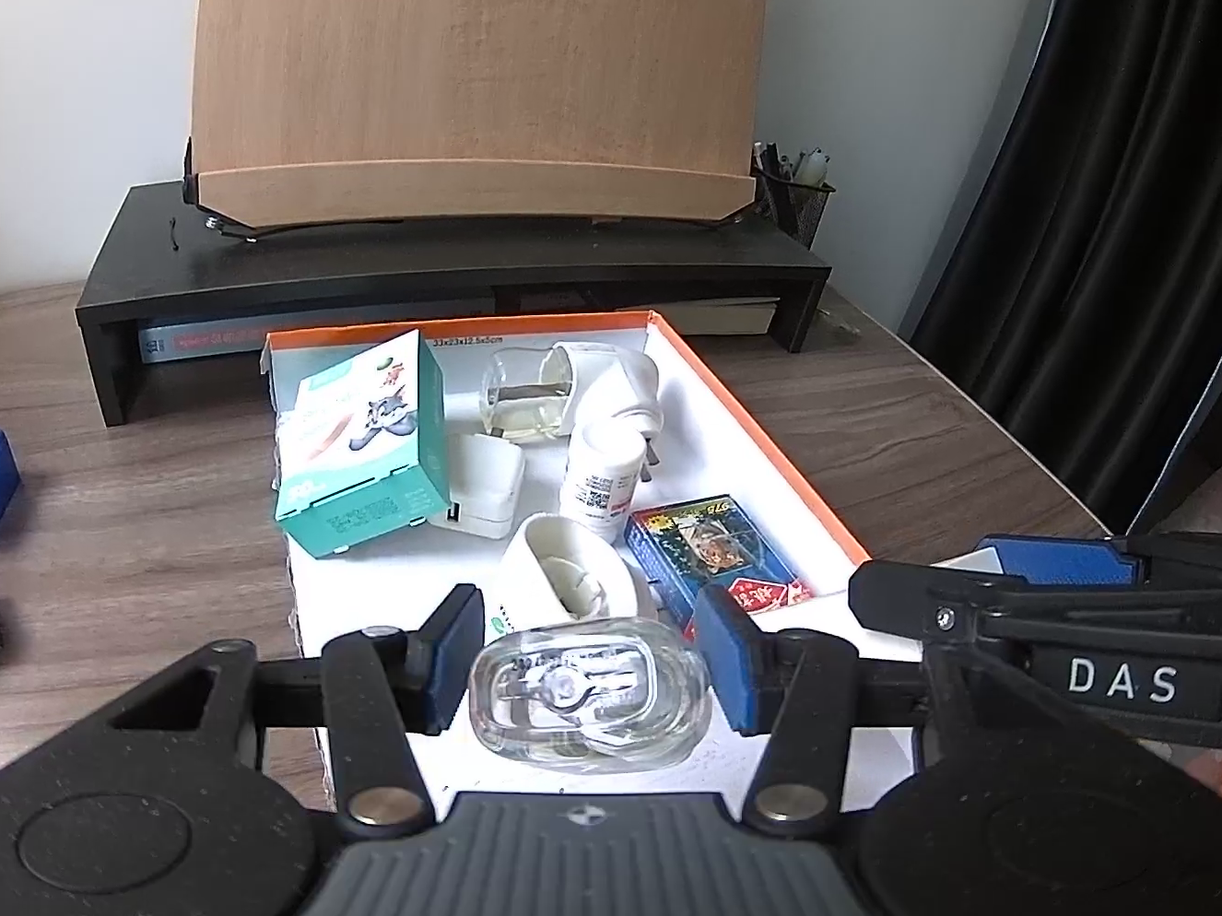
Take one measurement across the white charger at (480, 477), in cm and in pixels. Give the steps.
Physical size ≈ 4.5 cm
Opposite edges: (468, 531), (490, 436)
Size in the image = sqrt((490 - 468)^2 + (531 - 436)^2) = 98 px
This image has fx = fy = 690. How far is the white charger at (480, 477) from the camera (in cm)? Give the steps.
Depth = focal length * physical size / size in the image = 690 * 4.5 / 98 = 31.7 cm
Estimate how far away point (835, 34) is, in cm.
58.2
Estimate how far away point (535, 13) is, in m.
0.368
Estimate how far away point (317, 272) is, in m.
0.329
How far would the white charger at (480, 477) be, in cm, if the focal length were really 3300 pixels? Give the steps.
Depth = focal length * physical size / size in the image = 3300 * 4.5 / 98 = 151.5 cm
